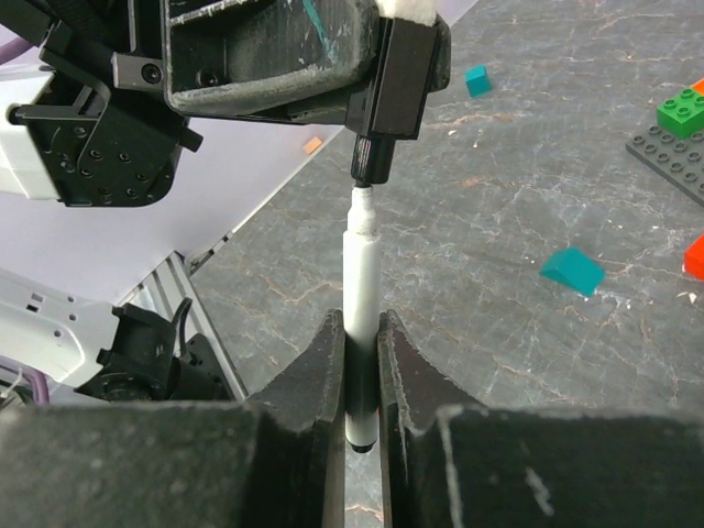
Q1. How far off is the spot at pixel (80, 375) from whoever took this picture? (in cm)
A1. The camera is 40.0cm from the spot at pixel (80, 375).

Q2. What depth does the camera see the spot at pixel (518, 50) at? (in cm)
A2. Somewhere near 60.4cm.

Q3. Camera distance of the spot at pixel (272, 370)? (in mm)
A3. I'd estimate 511mm.

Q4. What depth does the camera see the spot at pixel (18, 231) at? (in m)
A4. Maybe 0.638m.

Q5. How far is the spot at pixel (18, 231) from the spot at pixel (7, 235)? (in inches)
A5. About 0.5in.

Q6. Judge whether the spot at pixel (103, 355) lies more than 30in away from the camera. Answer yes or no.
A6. no

